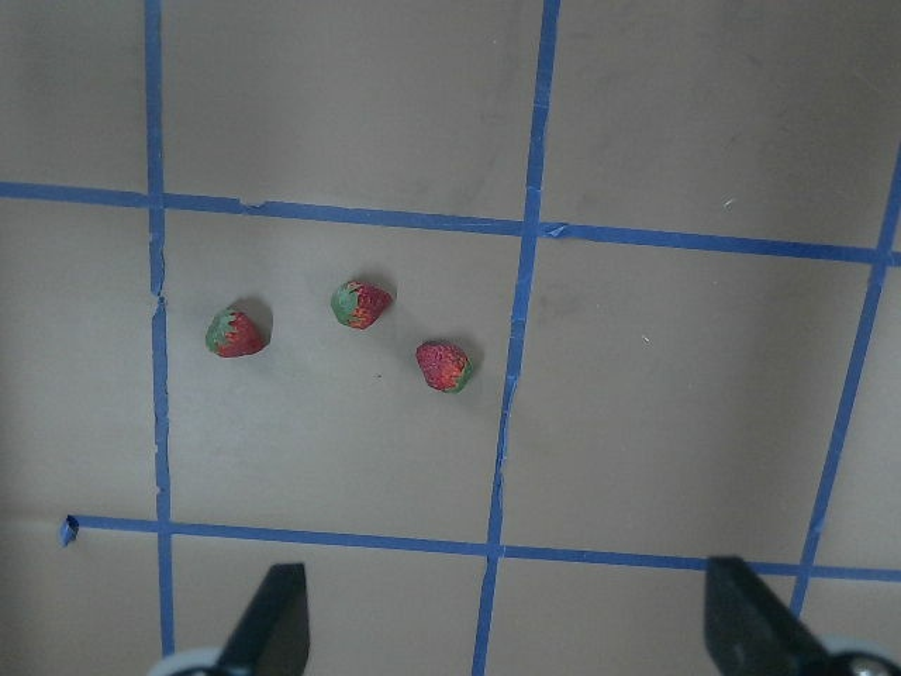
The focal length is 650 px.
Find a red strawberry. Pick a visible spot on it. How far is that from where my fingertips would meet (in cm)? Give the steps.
Where the fingertips would meet: pixel (502, 575), depth: about 16.0 cm
Red strawberry: pixel (358, 303), depth: about 41.0 cm
Forward = object depth - fingertip depth = 41.0 - 16.0 = 25.0 cm
Right of the fingertips: about -7.1 cm
Down from the fingertips: about -8.1 cm
Straight-line distance = sqrt(forward^2 + right^2 + down^2) = sqrt(25.0^2 + (-7.1)^2 + (-8.1)^2) = 27.2 cm
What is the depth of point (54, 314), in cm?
43.9
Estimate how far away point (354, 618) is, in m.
0.50
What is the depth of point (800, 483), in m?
0.47
